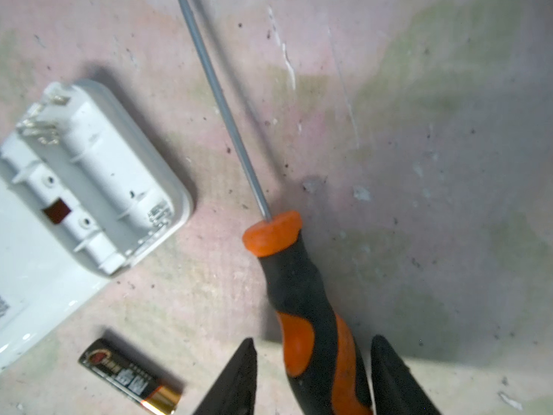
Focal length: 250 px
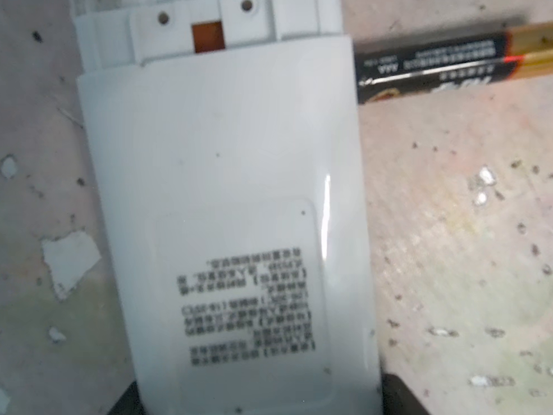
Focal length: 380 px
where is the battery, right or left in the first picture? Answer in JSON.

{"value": "left"}

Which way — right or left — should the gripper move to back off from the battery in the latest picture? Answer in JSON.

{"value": "left"}

